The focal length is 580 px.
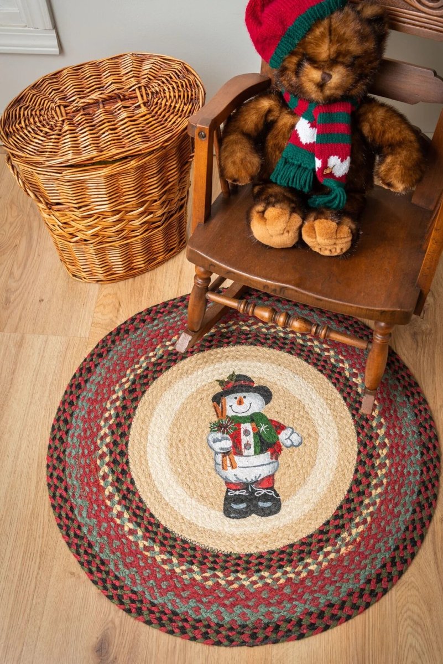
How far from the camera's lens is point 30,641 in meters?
1.14

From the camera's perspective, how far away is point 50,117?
55.8 inches

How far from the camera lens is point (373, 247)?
3.94ft

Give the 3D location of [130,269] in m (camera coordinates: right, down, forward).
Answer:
(-0.26, -0.18, 1.65)

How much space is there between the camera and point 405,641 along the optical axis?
3.76 feet

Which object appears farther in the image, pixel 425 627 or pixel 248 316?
pixel 248 316

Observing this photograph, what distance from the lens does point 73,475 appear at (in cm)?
133

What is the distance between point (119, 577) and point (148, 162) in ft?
3.00

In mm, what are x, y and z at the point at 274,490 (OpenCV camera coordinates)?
(119, 356, 1310)

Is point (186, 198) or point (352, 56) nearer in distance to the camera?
point (352, 56)

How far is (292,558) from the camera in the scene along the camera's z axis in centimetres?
122

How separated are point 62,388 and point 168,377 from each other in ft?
0.88

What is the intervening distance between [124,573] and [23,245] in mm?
1025

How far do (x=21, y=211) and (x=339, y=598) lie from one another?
1.44 metres

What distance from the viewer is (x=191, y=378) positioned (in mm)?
1468

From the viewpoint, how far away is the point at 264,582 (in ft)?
3.92

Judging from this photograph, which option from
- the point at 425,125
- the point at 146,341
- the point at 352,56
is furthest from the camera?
the point at 425,125

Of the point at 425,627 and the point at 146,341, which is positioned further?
the point at 146,341

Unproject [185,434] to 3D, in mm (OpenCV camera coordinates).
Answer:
(-86, 243, 1388)

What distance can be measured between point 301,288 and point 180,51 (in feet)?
3.32

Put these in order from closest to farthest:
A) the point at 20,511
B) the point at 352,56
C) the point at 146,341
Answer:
1. the point at 352,56
2. the point at 20,511
3. the point at 146,341

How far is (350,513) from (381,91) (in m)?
0.91

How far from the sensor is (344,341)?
132 cm
